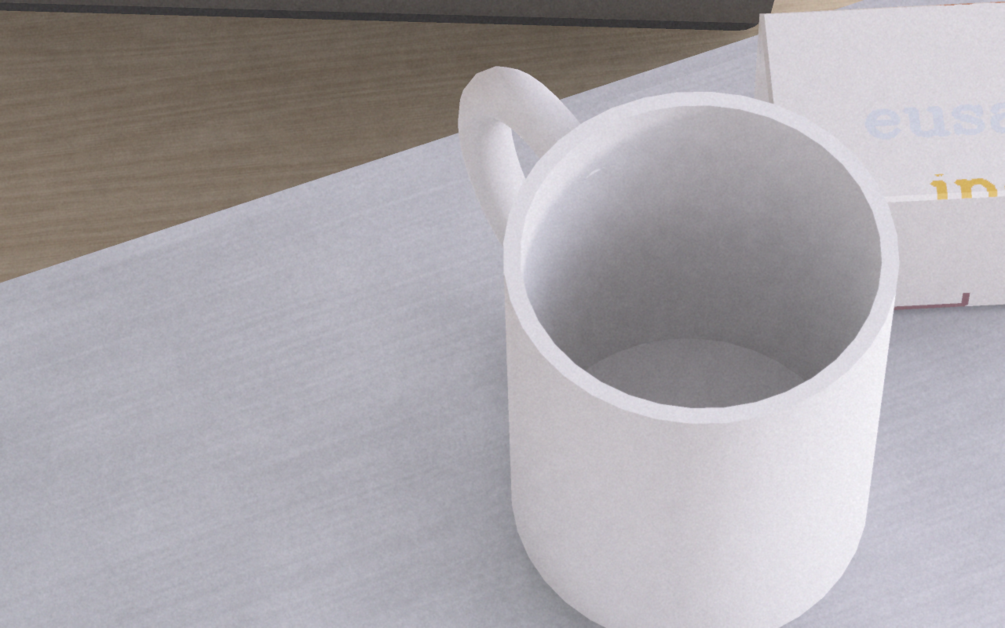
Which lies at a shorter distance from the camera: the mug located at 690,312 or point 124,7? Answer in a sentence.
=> The mug located at 690,312 is closer to the camera.
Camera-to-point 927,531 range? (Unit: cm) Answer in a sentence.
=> I'd say 70.5 centimeters.
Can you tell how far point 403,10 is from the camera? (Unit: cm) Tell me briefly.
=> Maybe 106.2 centimeters.
